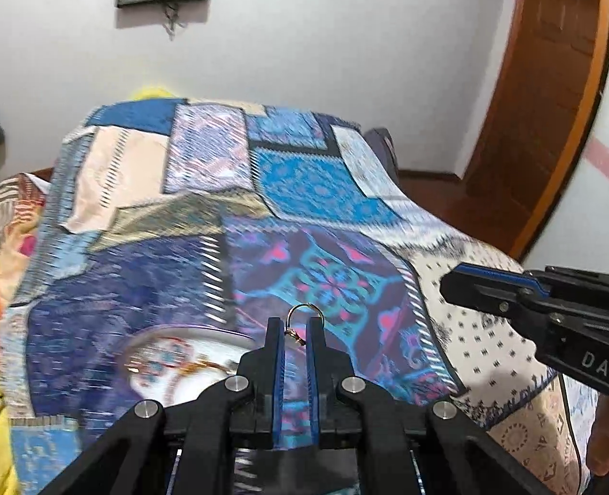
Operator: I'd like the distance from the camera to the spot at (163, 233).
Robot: I'd estimate 11 in.
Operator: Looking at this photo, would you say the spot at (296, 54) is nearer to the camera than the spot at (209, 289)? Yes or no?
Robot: No.
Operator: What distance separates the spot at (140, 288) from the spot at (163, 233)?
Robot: approx 3 in
